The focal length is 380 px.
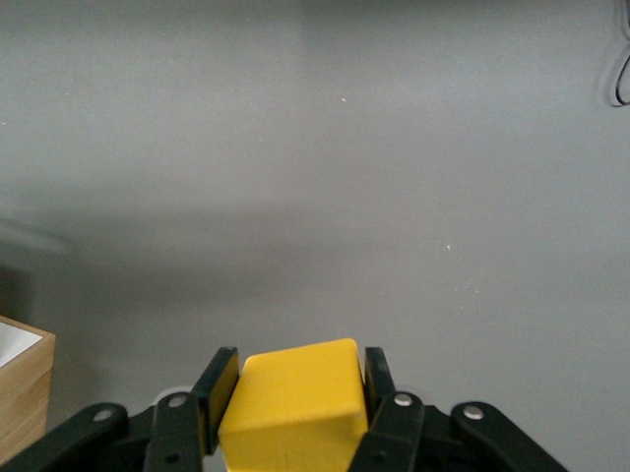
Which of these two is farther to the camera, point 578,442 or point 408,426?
point 578,442

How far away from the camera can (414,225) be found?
555mm

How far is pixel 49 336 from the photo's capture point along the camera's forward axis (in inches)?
26.88

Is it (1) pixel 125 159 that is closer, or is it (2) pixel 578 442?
(1) pixel 125 159

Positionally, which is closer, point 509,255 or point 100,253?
point 509,255

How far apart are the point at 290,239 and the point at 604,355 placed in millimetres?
523

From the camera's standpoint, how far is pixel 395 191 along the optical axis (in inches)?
21.36

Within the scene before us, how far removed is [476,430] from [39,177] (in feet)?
2.304

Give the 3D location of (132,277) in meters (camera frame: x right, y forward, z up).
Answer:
(-0.309, 0.633, -0.067)

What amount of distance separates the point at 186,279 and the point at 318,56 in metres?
0.396

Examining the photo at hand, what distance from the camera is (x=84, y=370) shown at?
0.709 metres

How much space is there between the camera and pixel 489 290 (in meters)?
0.575

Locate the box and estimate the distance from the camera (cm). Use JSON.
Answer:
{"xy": [20, 392], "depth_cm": 65.3}

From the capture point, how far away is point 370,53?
49.0 centimetres

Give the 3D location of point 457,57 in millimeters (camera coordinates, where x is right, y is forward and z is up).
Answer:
(177, 480, 229)

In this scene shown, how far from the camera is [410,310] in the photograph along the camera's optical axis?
0.599 meters

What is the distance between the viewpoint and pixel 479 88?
489 mm

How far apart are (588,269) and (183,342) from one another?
0.653 m
